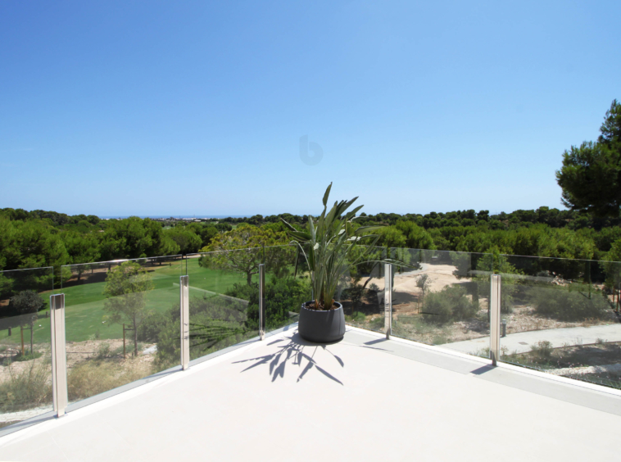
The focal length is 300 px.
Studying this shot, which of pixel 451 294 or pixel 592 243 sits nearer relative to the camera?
pixel 451 294

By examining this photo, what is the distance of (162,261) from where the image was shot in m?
2.66

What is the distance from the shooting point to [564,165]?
247 inches

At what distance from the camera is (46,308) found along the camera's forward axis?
201 centimetres

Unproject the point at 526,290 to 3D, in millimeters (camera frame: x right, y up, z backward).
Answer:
(2123, -584, -2920)

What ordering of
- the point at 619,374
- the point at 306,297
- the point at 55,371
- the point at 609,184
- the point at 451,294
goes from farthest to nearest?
the point at 609,184 > the point at 306,297 > the point at 451,294 > the point at 619,374 > the point at 55,371

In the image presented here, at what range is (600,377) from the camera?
2.51 m

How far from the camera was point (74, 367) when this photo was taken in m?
2.12

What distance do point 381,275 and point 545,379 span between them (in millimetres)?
1887

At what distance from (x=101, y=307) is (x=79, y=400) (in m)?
0.65

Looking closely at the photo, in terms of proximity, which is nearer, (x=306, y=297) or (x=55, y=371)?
(x=55, y=371)

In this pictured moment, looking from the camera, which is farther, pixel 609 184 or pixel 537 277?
pixel 609 184

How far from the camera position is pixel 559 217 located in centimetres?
1284

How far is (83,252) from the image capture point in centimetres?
1345

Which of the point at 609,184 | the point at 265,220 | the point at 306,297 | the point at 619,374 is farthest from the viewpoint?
the point at 265,220

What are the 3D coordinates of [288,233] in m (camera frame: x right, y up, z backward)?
(-0.28, -0.03, -3.79)

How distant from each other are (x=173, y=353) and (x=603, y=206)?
26.9 ft

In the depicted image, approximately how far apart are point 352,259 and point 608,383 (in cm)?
264

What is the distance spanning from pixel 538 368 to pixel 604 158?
5488mm

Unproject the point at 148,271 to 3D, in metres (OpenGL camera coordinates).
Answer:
(-1.39, -0.35, -2.56)

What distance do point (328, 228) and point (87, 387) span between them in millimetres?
2645

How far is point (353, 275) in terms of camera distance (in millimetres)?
4195

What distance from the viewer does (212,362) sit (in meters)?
2.93
